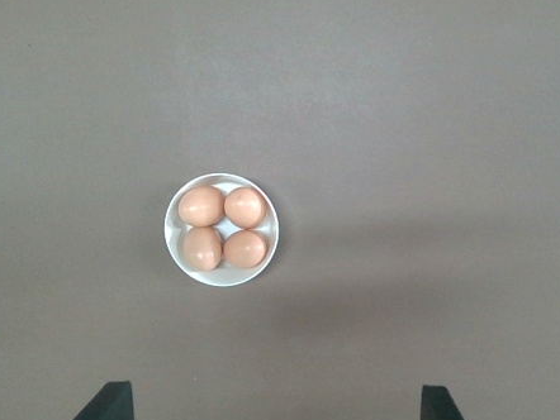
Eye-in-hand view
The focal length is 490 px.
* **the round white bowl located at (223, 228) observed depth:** 54.0 cm.
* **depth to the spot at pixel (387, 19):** 52.5 cm.
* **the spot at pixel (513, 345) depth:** 55.2 cm.
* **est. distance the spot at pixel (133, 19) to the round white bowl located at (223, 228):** 24.8 cm.
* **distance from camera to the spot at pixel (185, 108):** 55.2 cm.
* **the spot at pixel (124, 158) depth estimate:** 56.4 cm.
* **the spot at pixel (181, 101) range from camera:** 55.2 cm.
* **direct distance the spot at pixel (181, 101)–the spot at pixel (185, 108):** 0.8 cm.
